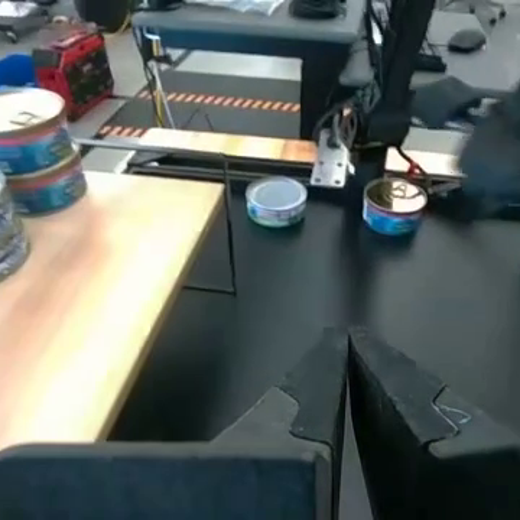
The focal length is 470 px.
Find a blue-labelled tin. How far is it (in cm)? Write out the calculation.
Location: (48, 189)
Endpoints: (43, 171), (57, 210)
Size in pixels = √((57 - 43)² + (210 - 171)²) = 41 px
Physical size ≈ 3.7 cm
Depth = focal length · physical size / size in pixels = 470 · 3.7 / 41 = 42.4 cm
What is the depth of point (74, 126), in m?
2.70
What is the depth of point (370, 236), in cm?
65.4
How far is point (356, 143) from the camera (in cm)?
66.3
